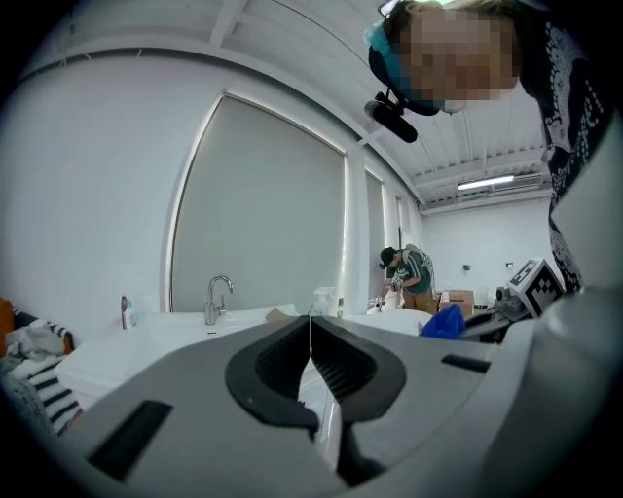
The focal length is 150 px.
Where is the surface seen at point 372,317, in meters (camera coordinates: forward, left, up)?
(1.109, -0.528, -0.585)

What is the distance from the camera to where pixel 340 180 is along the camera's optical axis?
5.498 feet

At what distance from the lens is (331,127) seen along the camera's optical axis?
1422mm

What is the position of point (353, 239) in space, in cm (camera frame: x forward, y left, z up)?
(158.9, -49.4, 9.0)

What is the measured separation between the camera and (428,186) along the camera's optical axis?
8.407 ft

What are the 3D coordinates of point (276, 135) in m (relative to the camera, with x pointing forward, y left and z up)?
(1.168, 0.302, 1.055)

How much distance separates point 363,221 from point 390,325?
1.123 m

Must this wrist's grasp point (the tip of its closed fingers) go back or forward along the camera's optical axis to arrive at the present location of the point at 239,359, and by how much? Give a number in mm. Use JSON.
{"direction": "back", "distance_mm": 57}

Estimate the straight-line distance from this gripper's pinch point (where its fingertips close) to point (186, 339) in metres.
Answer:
0.713

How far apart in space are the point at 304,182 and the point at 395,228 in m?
2.095

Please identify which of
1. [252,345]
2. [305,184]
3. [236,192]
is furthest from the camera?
[305,184]

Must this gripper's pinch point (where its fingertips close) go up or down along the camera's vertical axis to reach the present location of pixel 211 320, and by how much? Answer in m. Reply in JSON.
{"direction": "down", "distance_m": 0.311}

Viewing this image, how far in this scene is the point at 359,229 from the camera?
155.9cm

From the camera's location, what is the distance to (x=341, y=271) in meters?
1.604

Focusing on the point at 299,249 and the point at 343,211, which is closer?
the point at 299,249

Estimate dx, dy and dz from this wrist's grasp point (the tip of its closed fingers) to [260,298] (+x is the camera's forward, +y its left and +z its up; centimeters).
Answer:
(91.2, 36.7, -31.8)

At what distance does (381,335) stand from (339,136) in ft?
6.726

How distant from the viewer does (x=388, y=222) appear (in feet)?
7.858

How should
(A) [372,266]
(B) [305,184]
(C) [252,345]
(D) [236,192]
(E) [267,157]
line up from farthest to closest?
(A) [372,266]
(B) [305,184]
(E) [267,157]
(D) [236,192]
(C) [252,345]

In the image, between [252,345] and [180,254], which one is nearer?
[252,345]

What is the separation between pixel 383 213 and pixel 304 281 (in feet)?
6.269

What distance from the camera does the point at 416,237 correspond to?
300.0cm

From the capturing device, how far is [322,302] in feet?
1.971

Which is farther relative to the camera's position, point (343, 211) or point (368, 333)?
point (343, 211)

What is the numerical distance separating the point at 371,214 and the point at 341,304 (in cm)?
137.6

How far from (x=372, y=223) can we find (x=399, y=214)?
4.365 feet

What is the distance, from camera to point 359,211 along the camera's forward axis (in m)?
1.593
